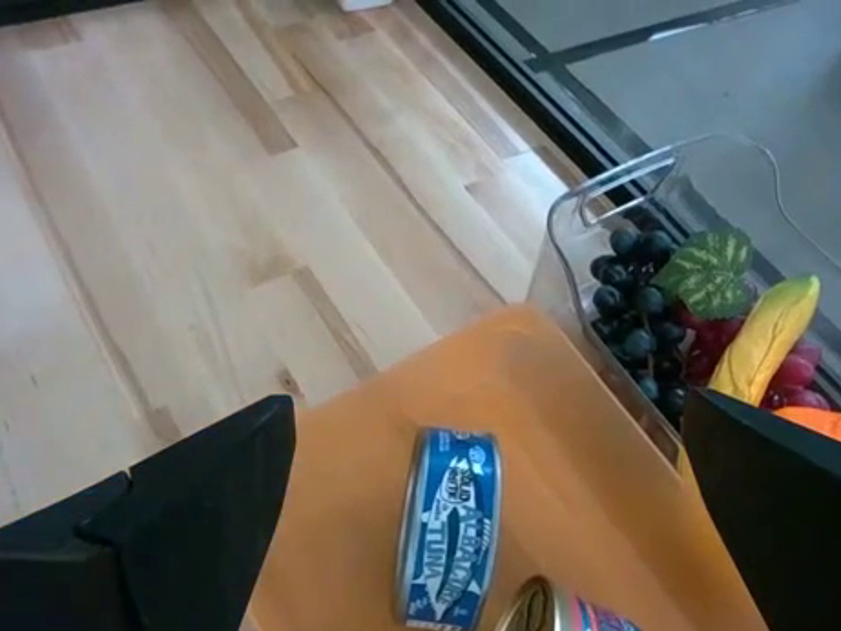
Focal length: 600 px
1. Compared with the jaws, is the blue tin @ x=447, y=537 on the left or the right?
Left
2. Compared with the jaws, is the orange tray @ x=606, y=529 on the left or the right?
Right
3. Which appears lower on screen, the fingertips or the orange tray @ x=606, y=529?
The orange tray @ x=606, y=529
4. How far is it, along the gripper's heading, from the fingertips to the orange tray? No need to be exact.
163 millimetres
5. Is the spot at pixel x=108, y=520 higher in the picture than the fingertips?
No
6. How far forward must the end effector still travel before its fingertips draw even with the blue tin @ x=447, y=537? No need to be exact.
84 millimetres
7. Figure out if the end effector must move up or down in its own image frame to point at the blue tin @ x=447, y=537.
Down
